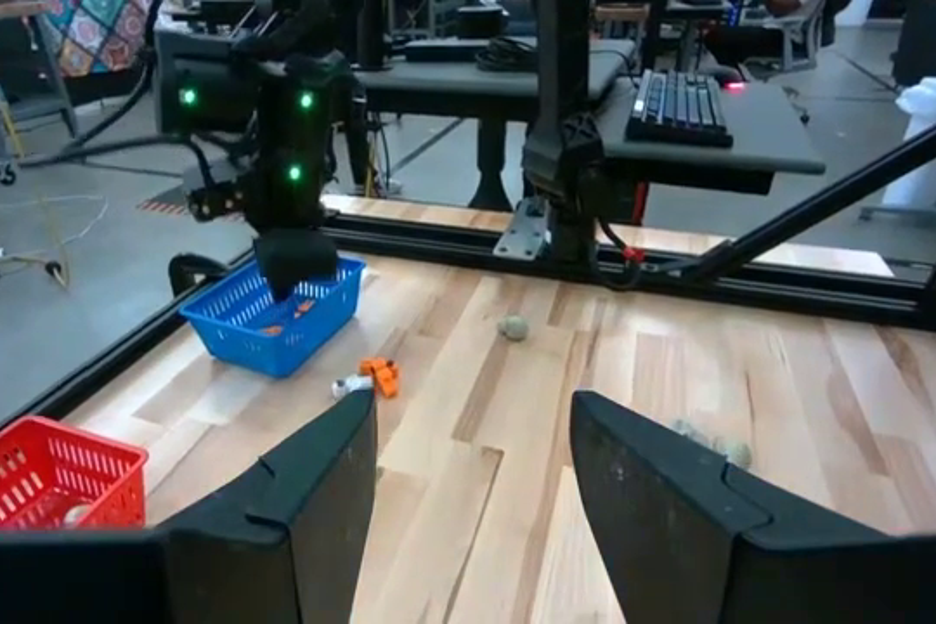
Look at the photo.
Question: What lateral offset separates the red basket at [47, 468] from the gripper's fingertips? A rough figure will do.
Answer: left 11 inches

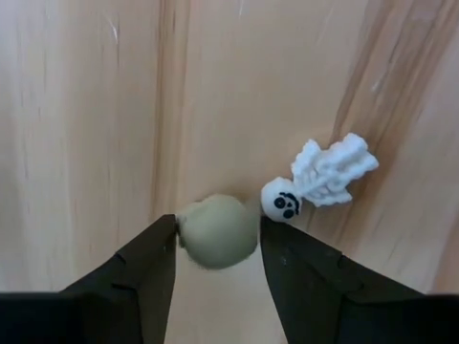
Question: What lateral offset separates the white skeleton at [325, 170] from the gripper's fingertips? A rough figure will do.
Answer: right 1 inch

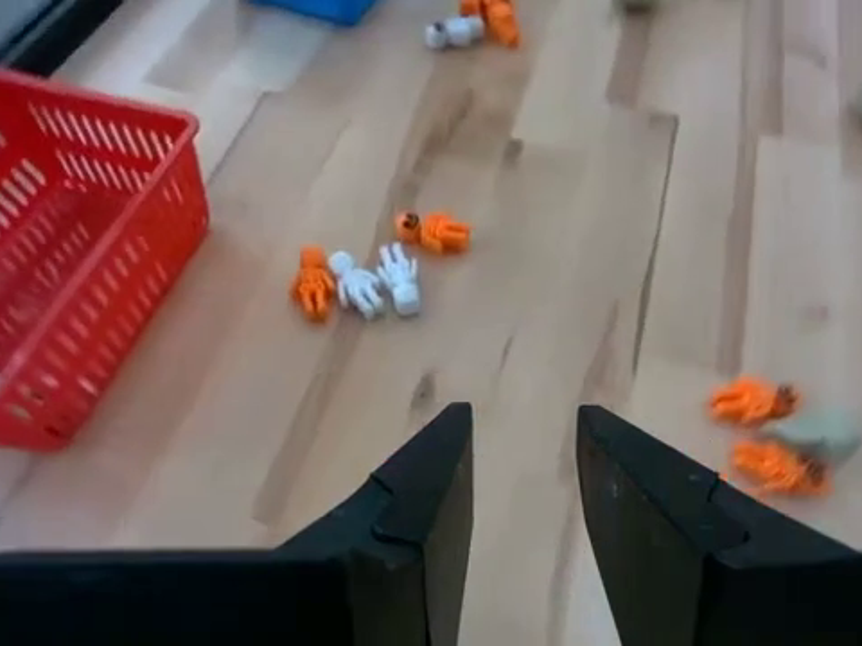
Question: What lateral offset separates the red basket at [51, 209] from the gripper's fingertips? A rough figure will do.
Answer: left 9 inches

